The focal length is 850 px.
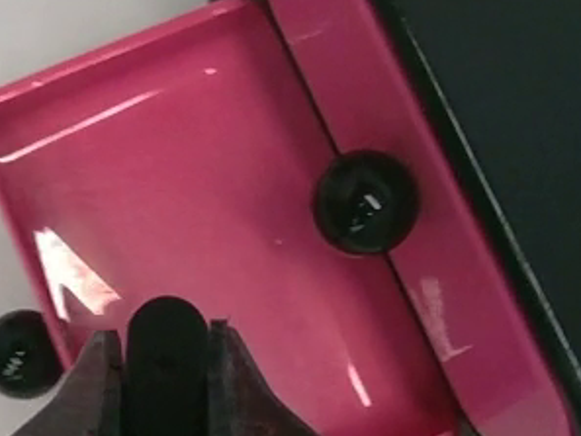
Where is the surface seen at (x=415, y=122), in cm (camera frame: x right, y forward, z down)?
(3.2, 23.2, -2.5)

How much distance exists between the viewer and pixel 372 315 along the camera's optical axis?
324mm

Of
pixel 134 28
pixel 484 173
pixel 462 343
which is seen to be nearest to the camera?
pixel 484 173

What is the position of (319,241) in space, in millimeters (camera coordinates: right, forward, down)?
(10, 327, 9)

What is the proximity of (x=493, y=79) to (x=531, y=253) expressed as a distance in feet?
0.154

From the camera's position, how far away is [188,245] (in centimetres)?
31.6

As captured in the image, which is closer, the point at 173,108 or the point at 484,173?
the point at 484,173

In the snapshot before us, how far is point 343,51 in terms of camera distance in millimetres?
248

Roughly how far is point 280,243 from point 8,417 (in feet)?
0.456

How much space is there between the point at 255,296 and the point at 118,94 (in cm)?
9.2

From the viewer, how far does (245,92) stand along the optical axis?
1.078 feet

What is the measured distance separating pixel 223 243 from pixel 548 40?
13.6cm

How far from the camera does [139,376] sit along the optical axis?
114 mm

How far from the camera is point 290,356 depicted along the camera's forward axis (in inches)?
12.52

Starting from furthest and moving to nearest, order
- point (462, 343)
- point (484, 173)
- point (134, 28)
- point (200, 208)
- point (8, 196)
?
point (134, 28), point (200, 208), point (8, 196), point (462, 343), point (484, 173)

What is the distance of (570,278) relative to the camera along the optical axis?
0.228 meters

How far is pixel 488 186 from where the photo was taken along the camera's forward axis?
0.227m

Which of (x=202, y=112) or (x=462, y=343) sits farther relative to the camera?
(x=202, y=112)

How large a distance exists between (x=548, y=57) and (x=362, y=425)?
14.7 cm

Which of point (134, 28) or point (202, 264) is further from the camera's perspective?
point (134, 28)

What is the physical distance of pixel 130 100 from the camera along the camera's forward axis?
1.036 ft

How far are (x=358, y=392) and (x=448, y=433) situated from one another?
0.132 ft

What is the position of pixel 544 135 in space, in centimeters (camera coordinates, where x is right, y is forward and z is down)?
(6.6, 23.5, -2.1)
